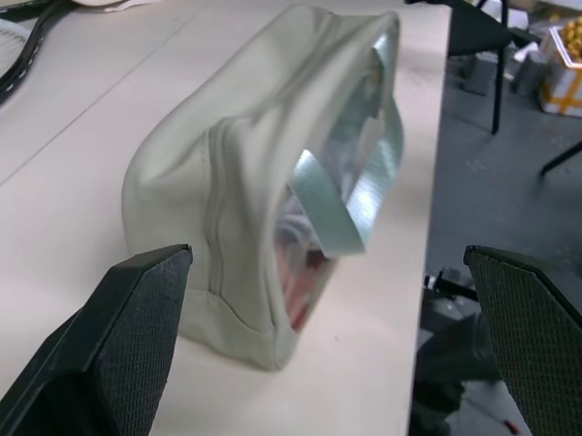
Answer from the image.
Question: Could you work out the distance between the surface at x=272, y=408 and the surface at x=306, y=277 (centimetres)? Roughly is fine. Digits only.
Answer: 8

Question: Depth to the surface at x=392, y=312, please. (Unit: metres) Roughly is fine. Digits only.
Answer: 0.29

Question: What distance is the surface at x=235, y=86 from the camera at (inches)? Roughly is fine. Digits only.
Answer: 9

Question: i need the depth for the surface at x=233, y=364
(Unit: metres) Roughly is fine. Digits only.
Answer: 0.25

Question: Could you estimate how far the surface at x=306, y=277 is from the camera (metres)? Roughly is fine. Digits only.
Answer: 0.26

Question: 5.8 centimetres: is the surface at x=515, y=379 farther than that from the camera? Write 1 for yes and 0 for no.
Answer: 1

